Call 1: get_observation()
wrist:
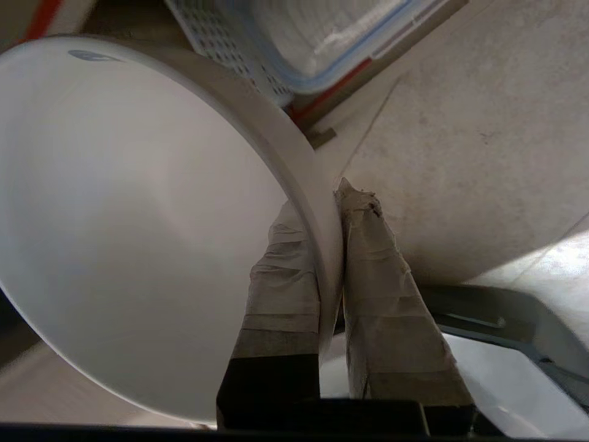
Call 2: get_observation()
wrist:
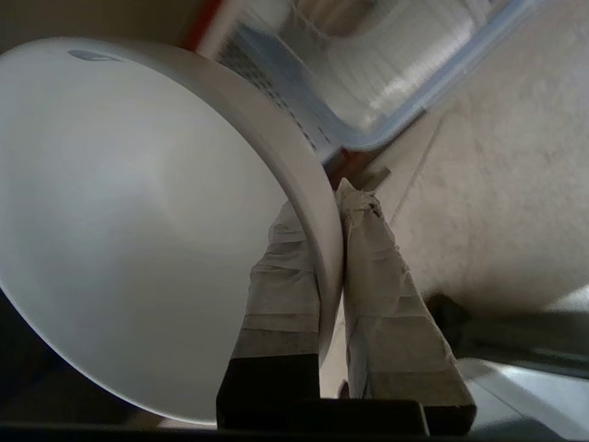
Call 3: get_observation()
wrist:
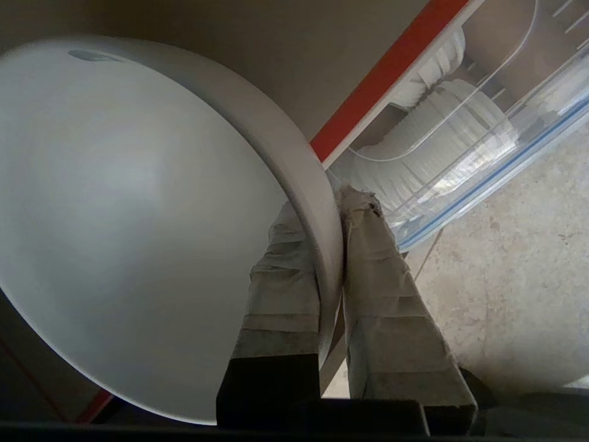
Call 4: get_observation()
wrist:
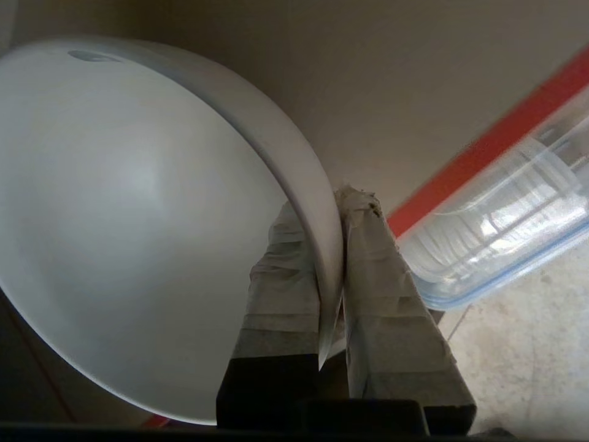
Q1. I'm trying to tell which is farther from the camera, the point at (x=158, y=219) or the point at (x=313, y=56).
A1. the point at (x=158, y=219)

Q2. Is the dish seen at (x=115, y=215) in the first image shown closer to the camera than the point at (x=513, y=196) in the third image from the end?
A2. yep

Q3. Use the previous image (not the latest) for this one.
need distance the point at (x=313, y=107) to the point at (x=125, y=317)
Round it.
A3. ~11 cm

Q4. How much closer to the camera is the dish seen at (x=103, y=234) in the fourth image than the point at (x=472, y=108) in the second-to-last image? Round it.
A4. 12 cm

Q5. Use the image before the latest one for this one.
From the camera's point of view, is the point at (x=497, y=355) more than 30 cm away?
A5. yep

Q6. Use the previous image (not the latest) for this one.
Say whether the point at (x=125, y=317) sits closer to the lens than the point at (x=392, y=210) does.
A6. yep

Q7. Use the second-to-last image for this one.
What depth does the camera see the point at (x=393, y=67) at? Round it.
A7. ~14 cm

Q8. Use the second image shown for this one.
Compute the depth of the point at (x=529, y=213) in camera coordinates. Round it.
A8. ~58 cm

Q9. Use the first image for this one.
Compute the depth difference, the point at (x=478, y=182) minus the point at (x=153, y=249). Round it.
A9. ~46 cm

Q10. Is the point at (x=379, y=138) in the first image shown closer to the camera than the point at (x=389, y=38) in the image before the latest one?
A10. nope

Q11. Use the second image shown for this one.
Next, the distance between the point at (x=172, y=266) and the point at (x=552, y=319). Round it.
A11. ~62 cm

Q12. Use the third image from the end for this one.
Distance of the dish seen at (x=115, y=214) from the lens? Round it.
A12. ~12 cm

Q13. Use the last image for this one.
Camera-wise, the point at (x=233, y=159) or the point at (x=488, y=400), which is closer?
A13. the point at (x=233, y=159)

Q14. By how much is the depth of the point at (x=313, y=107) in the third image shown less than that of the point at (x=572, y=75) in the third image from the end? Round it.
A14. 34 cm

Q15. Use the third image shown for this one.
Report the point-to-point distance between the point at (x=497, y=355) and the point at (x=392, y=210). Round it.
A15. ~46 cm

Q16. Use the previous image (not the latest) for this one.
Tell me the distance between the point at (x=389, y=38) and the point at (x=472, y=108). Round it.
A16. ~19 cm

